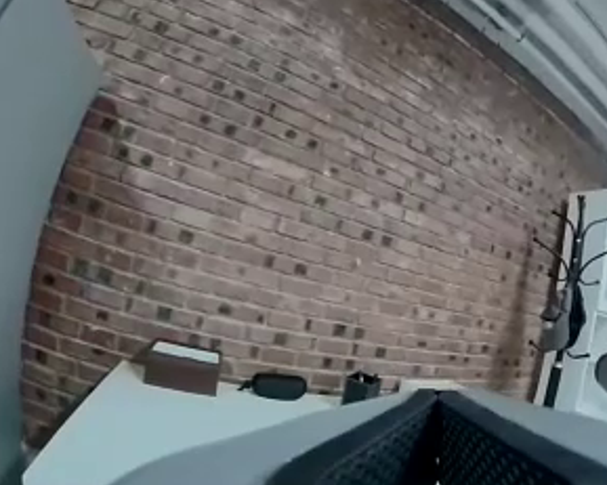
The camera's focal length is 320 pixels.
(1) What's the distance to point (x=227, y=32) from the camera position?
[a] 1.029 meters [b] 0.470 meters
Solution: [a]
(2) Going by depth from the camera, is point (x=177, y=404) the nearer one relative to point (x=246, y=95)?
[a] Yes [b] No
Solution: [a]
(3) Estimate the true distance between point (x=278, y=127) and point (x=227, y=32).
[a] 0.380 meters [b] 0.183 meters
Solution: [a]
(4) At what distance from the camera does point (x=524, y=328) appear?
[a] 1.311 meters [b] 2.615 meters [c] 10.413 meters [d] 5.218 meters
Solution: [a]
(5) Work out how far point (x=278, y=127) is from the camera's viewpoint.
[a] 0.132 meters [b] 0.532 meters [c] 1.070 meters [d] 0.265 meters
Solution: [c]
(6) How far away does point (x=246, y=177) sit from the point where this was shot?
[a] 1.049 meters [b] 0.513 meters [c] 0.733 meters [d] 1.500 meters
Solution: [a]
